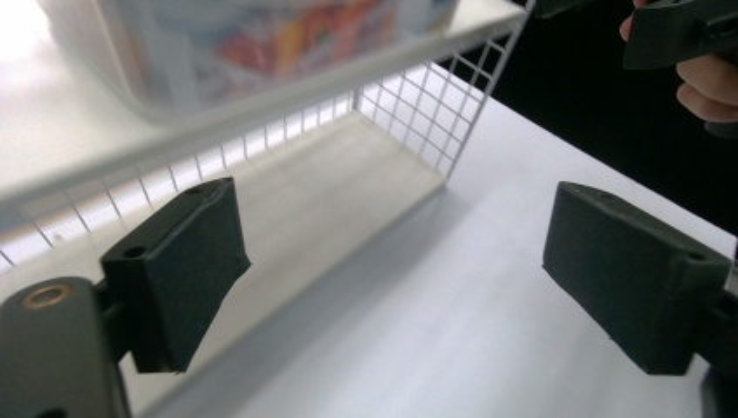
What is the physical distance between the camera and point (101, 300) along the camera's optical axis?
0.07m

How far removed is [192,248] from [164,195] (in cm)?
30.9

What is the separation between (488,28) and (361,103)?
25.5cm

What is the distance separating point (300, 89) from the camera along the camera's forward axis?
0.17m

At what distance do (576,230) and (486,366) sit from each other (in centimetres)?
25.5

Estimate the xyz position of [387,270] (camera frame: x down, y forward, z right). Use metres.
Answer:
(0.057, 0.353, 0.017)

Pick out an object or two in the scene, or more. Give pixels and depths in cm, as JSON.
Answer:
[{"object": "box", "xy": [261, 42], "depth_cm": 13.9}]

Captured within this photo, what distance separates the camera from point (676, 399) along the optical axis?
0.33 m

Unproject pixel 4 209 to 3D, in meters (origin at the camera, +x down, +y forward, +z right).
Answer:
(0.000, 0.110, -0.107)

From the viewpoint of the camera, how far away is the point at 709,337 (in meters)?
0.07

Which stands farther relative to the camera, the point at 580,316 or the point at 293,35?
the point at 580,316

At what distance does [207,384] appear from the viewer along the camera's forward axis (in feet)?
0.86

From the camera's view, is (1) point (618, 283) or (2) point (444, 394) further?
(2) point (444, 394)

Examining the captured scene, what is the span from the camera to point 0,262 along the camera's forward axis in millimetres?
282

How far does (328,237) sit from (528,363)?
0.20 m

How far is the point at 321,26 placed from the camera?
0.15 metres

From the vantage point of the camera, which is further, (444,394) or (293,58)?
(444,394)

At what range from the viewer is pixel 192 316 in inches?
3.09
